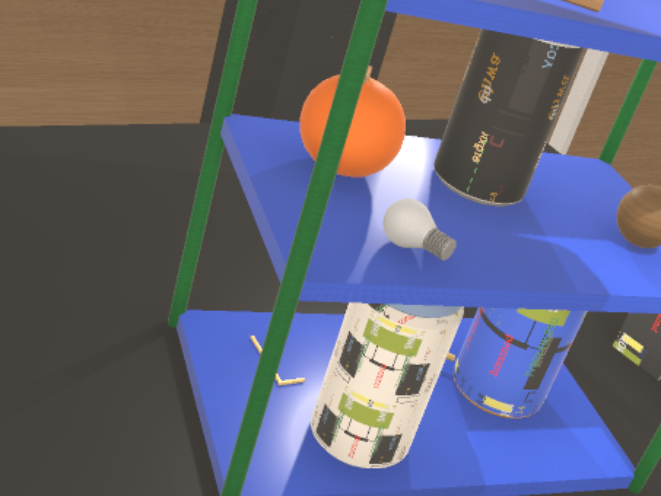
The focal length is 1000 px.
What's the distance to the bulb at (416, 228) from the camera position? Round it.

~0.56 m

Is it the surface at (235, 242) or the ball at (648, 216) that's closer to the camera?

the ball at (648, 216)

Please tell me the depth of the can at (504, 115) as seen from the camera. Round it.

~0.62 m

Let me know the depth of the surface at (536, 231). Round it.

~0.64 m

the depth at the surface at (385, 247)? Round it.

~0.58 m

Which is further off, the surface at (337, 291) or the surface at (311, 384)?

the surface at (311, 384)

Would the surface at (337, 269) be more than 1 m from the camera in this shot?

no

